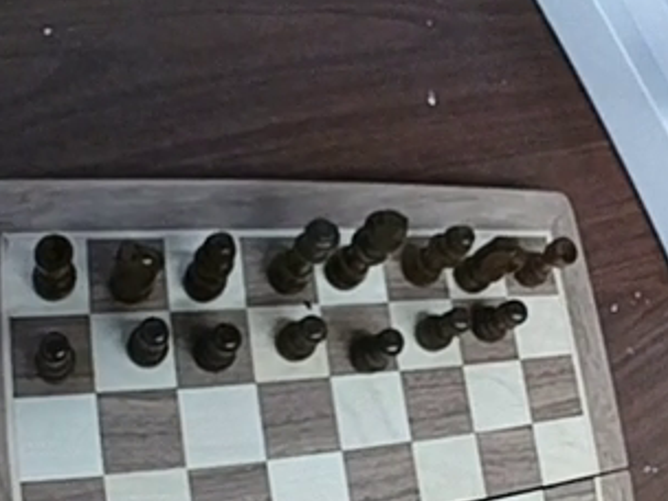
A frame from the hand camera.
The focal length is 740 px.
Is the distance from the camera to the surface at (264, 495) greater than the distance to the surface at (348, 172)?
A. Yes B. No
B
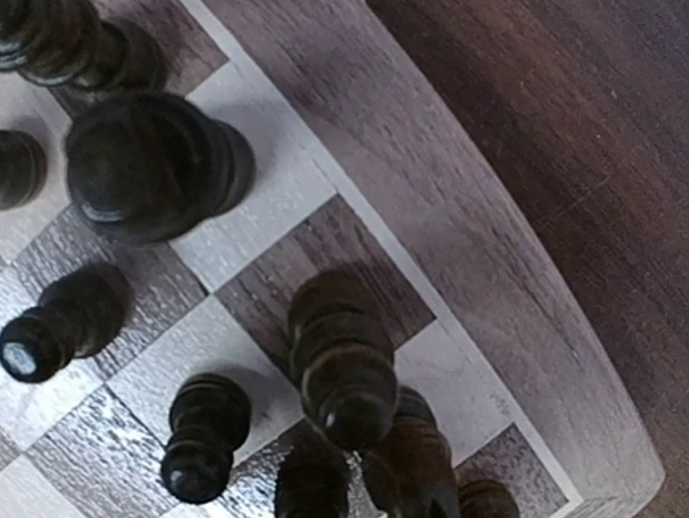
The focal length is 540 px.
Is the distance from the camera to the surface at (24, 162) greater than the distance to the surface at (562, 307)?
A. Yes B. No
B
